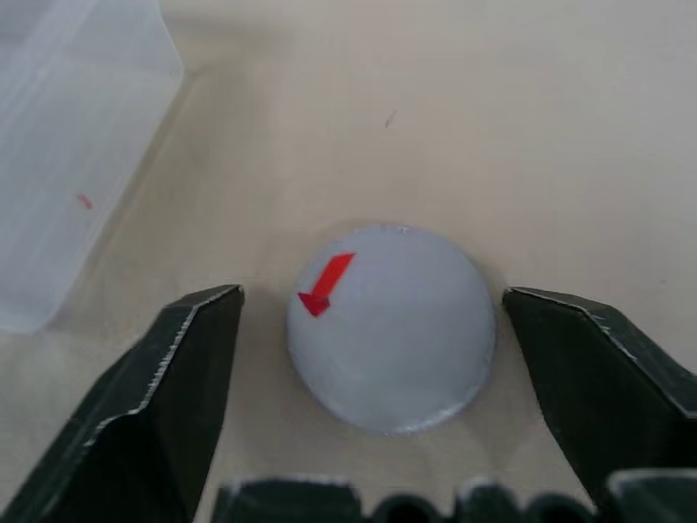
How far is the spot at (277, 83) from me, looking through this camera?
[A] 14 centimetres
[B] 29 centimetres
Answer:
A
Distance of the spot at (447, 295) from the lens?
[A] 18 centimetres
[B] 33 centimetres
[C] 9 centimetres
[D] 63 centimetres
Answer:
C
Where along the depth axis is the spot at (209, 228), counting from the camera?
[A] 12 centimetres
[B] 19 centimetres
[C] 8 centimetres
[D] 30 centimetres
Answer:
A
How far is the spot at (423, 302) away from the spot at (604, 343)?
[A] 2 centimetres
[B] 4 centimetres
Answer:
B
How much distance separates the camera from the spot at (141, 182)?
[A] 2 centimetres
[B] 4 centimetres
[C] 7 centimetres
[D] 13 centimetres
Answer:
D
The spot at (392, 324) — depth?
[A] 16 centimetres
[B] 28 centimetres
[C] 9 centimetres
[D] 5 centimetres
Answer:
C
